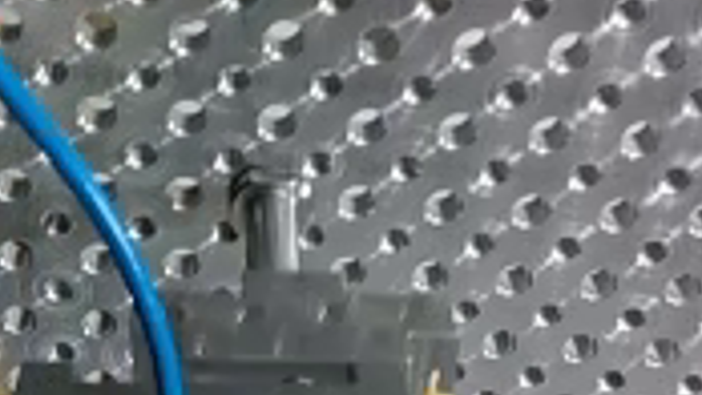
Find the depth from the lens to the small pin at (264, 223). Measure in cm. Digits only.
26.9
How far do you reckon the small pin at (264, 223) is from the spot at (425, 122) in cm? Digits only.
4.2
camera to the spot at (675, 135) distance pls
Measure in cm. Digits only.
28.2
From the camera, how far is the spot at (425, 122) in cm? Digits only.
27.5
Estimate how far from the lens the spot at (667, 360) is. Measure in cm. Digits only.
31.9
